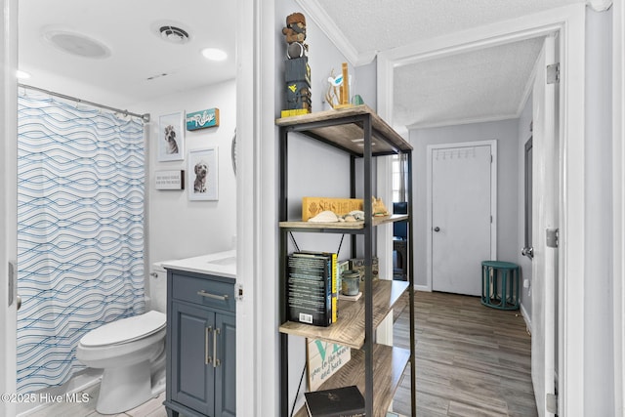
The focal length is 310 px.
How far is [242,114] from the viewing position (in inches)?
46.0

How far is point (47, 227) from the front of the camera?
2.07 meters

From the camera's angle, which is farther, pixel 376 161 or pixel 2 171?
pixel 376 161

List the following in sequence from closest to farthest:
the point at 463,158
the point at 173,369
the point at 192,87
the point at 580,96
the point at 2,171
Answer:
1. the point at 2,171
2. the point at 580,96
3. the point at 173,369
4. the point at 192,87
5. the point at 463,158

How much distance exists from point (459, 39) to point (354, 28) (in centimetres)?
58

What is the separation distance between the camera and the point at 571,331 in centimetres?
143

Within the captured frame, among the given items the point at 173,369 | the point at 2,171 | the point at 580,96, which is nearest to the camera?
the point at 2,171

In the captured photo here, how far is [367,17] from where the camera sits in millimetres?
1529

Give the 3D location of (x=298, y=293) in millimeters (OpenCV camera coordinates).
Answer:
(-53, 321, 1177)

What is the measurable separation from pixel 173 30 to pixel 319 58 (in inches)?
37.9

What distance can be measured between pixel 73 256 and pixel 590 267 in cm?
307

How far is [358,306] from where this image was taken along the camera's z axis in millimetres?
1364

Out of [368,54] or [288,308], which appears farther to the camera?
[368,54]

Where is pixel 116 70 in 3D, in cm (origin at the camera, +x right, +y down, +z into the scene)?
(-146, -103, 232)

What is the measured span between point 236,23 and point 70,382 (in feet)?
8.43

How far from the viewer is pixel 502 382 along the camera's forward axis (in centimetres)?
217

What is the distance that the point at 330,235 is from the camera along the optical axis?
1.61m

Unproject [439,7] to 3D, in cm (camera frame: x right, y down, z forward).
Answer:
(60, -95, 148)

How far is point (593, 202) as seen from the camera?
1.42m

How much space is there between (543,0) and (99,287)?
3248 mm

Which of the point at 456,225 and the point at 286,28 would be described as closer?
the point at 286,28

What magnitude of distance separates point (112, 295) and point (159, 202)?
2.71ft

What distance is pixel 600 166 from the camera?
1.41m
